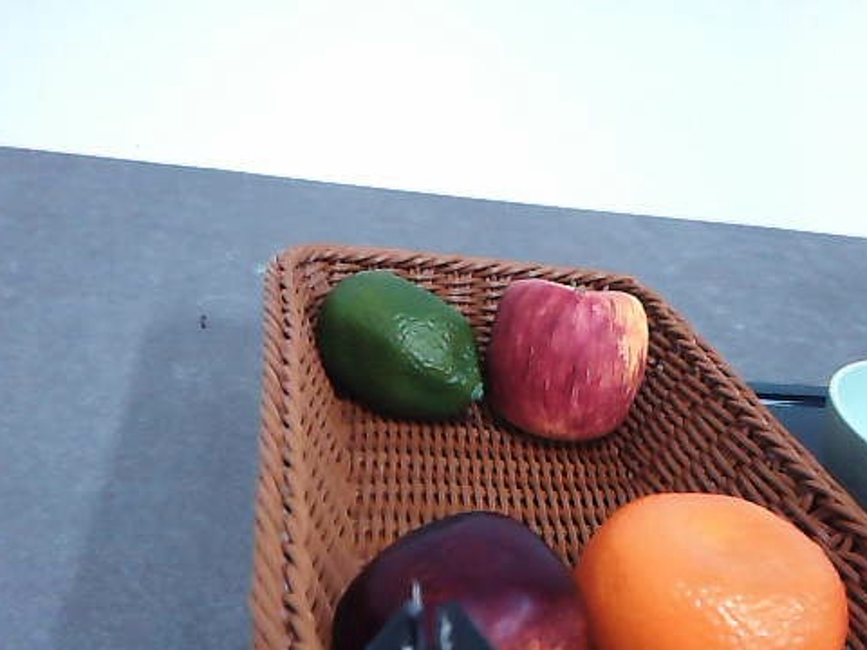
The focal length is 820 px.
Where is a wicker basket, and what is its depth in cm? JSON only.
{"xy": [378, 470], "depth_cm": 33.9}
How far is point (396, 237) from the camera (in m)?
0.62
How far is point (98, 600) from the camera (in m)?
0.27
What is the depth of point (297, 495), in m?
0.23
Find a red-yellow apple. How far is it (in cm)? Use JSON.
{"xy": [566, 358], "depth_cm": 34.0}
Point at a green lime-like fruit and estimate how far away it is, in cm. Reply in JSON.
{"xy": [396, 343], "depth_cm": 34.8}
